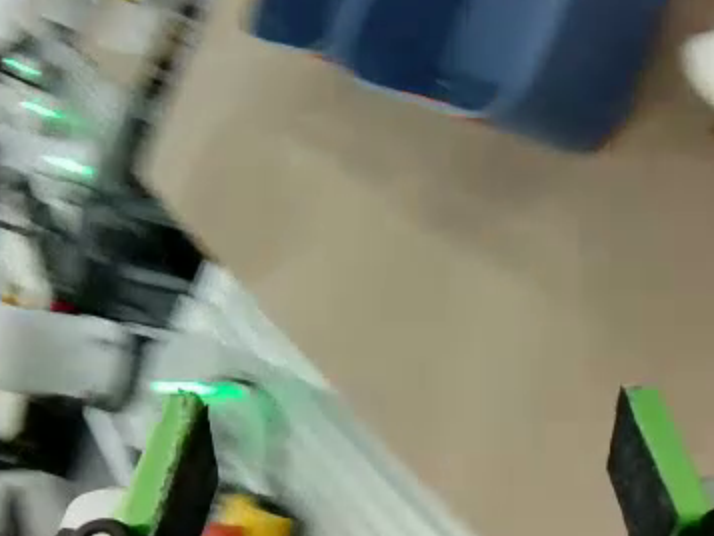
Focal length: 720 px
Would the surface at (x=263, y=523) be farther from the viewpoint than the surface at (x=85, y=43)? Return JSON.
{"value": false}

how far is it the surface at (x=485, y=31) to the surface at (x=115, y=281)
I need it in mm. Return JSON.
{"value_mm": 1996}

how far between the surface at (x=263, y=523) and the surface at (x=85, y=43)
I need it in mm. Return JSON.
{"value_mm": 2029}

Tell me how far it is between the surface at (x=391, y=479) and the surface at (x=517, y=117). I need it in mm. Return JSON.
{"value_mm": 457}

Estimate the camera's range to the surface at (x=391, y=479). I need it in mm. Return JSON.
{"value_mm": 722}

Let me know the depth of the surface at (x=485, y=31). I need it in mm. Return JSON.
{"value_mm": 519}

For this image, determine the depth of the surface at (x=115, y=281). I need it in mm. Return JSON.
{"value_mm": 2293}

